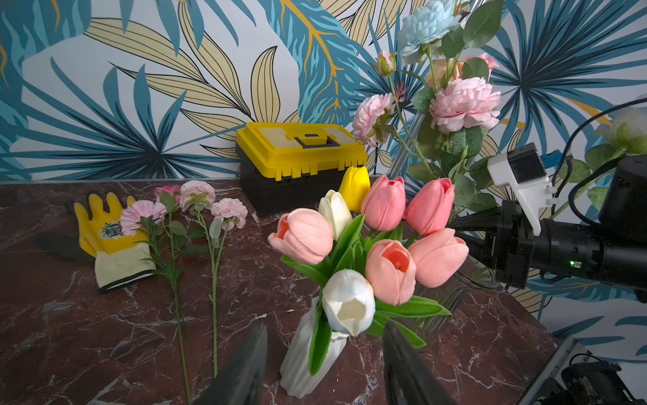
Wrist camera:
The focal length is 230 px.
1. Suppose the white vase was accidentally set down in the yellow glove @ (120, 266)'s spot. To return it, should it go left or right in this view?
right
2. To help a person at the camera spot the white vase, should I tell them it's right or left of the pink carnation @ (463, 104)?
left
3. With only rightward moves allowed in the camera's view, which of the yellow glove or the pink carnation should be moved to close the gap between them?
the yellow glove
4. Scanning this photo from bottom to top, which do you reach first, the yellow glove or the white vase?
the white vase
